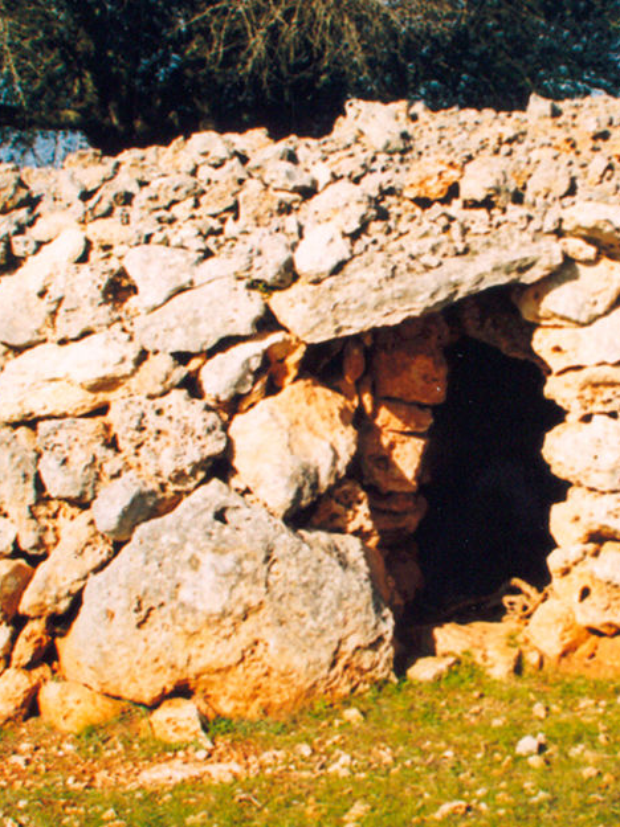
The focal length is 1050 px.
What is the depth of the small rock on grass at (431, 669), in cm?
573.0
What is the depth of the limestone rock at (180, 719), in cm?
508.2
